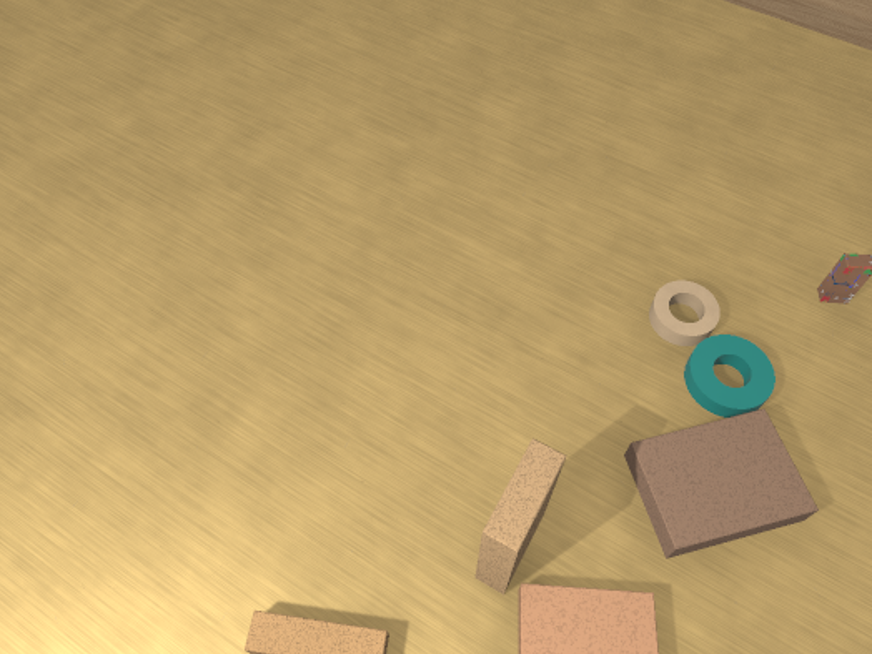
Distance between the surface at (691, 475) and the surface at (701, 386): 85 mm
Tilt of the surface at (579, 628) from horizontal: 0°
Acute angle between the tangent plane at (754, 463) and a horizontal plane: 0°
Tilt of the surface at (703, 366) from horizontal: 0°
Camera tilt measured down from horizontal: 60°
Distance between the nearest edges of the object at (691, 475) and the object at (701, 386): 6 mm
